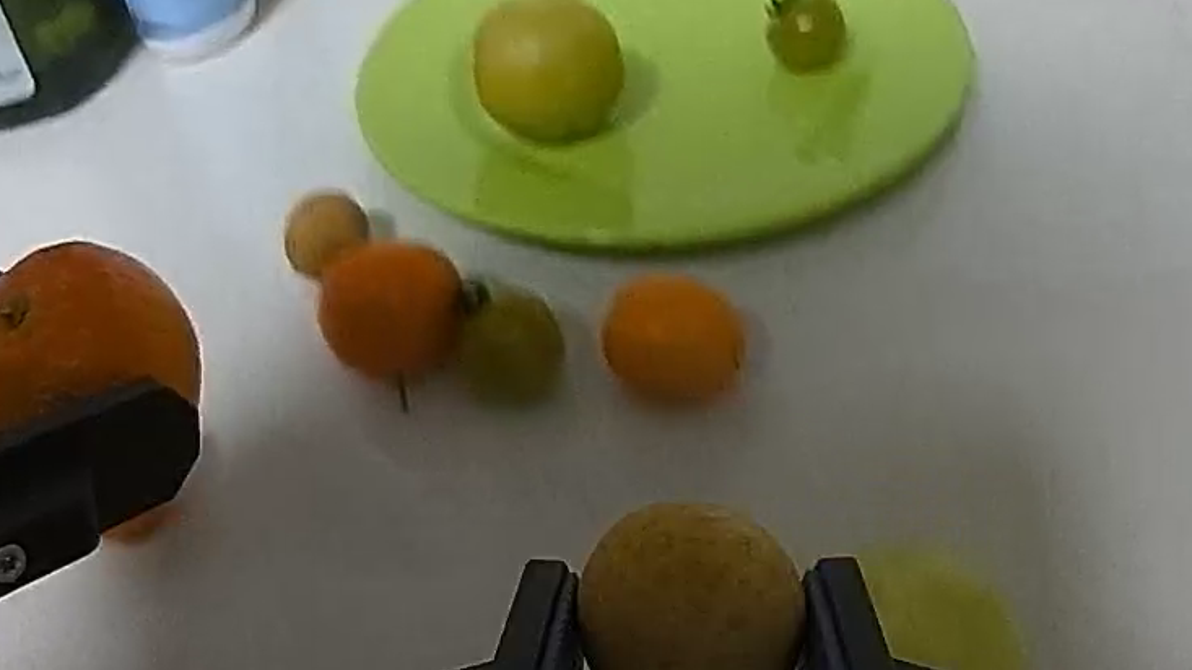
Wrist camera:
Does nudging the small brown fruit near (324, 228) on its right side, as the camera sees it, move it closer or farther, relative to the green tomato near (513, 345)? Farther.
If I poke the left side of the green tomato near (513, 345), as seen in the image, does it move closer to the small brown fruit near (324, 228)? No.
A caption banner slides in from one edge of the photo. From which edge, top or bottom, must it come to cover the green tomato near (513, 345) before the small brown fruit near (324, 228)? Bottom.
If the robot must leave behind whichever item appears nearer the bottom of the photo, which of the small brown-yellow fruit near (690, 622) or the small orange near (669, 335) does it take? The small orange.
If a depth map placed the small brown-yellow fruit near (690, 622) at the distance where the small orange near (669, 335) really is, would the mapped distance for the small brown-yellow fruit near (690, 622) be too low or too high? Too high.
